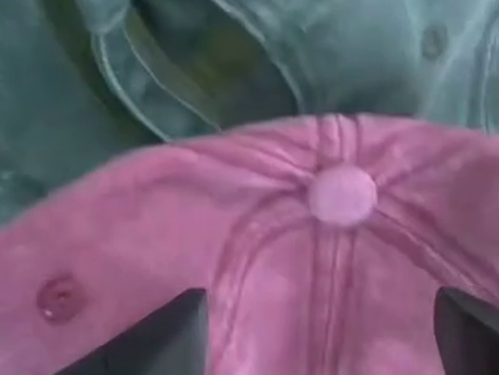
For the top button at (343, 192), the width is 0.6in.
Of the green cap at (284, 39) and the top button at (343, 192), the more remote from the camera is the green cap.
